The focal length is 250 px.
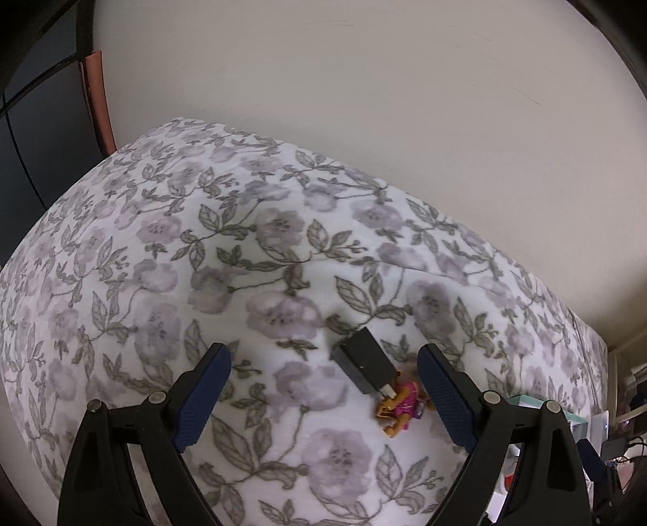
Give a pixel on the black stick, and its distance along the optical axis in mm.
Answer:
(362, 362), 187 mm

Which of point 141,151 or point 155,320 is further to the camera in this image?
point 141,151

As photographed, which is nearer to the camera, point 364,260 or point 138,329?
point 138,329

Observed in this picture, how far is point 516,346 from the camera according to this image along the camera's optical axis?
0.251 meters

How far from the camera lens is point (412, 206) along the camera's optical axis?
0.359 metres

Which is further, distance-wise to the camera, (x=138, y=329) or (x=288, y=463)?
(x=138, y=329)

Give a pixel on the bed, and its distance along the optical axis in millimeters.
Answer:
(162, 243), 265 millimeters

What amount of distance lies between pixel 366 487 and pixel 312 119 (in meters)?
0.520

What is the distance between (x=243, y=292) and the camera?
24.7 centimetres

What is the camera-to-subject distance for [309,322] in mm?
241

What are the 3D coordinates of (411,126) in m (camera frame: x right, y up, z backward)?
(0.137, 0.233, -0.311)

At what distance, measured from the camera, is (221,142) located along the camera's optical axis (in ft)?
1.332

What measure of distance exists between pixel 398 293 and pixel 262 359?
0.533 ft

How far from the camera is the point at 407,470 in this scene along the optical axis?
0.170 m

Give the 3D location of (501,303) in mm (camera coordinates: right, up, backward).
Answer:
(252, -36, -283)

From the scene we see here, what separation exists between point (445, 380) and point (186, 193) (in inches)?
15.06

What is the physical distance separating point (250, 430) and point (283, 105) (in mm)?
498

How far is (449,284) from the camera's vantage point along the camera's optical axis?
284 millimetres

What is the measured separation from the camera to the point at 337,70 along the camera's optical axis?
29.6cm
